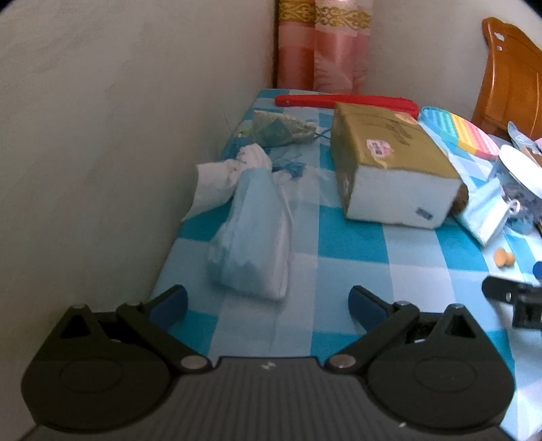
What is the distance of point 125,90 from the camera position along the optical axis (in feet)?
0.334

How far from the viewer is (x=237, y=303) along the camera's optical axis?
15.2 cm

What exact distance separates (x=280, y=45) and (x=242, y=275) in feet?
1.955

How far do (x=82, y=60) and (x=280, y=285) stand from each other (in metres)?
0.158

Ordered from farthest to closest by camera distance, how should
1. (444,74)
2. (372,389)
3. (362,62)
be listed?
(444,74), (362,62), (372,389)

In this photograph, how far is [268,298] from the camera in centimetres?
14.7

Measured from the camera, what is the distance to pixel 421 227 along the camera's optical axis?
0.196 metres

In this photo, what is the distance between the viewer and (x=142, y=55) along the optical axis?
0.104 meters

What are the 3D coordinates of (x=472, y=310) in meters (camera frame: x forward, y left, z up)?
(0.139, -0.156, -0.064)

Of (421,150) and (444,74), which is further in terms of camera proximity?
(444,74)

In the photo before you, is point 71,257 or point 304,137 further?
point 304,137

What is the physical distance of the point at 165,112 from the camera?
0.485 ft

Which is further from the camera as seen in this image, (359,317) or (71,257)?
(359,317)

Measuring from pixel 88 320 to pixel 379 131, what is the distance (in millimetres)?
234

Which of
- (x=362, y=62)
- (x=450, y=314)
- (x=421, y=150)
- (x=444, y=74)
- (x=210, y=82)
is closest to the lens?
(x=450, y=314)

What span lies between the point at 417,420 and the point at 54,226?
0.131 m

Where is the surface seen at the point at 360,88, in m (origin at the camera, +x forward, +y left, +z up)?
(0.590, -0.256, 0.386)

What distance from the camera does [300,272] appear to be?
168mm

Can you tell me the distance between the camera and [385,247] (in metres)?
0.183

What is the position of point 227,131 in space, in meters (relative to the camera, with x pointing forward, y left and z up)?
(0.289, 0.050, 0.117)

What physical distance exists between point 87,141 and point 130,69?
0.047 metres

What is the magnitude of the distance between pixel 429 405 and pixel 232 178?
189mm

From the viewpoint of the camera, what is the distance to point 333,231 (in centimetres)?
19.5
